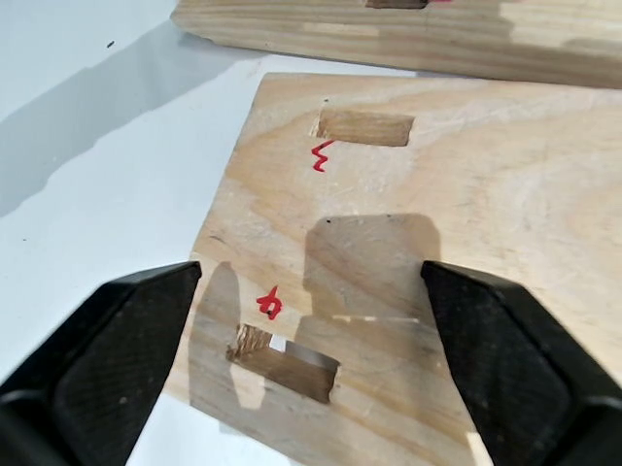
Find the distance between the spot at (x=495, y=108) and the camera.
The spot at (x=495, y=108) has a depth from the camera of 4.3 inches.
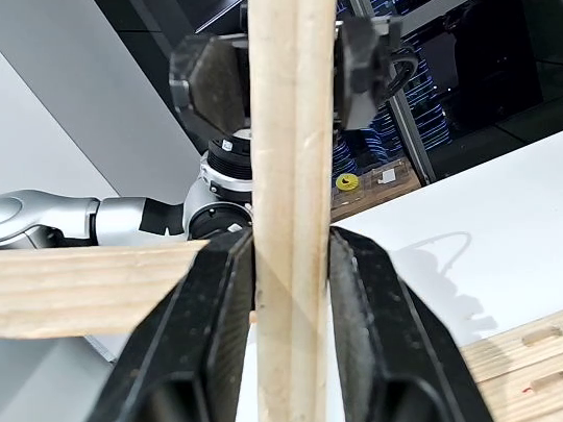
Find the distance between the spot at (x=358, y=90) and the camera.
The spot at (x=358, y=90) has a depth from the camera of 4.3 inches.
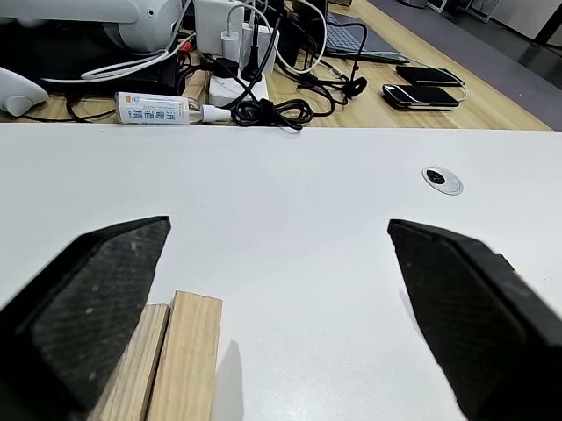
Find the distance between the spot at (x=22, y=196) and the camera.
The spot at (x=22, y=196) has a depth from the camera of 9.7 inches.
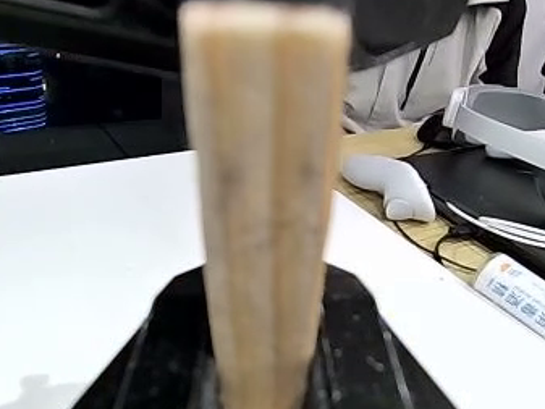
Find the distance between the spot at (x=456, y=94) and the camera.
The spot at (x=456, y=94) has a depth from the camera of 23.3 inches.
